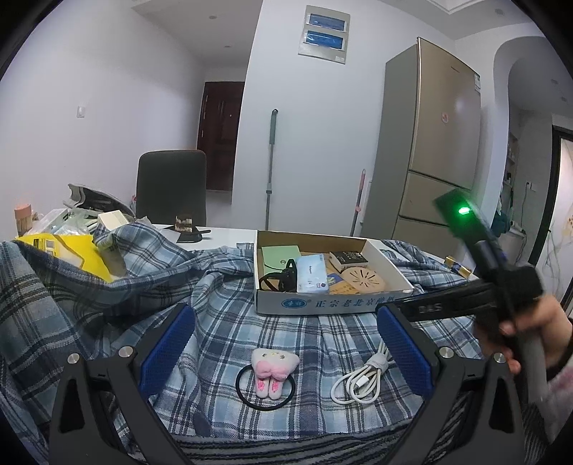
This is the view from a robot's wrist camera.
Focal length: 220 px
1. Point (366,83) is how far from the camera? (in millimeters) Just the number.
1154
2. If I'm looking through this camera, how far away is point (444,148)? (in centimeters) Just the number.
87.3
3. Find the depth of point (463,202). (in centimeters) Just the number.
12.5
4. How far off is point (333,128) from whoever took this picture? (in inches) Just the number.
51.2
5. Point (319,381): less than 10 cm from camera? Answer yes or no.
no
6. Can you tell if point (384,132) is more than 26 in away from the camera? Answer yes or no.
yes
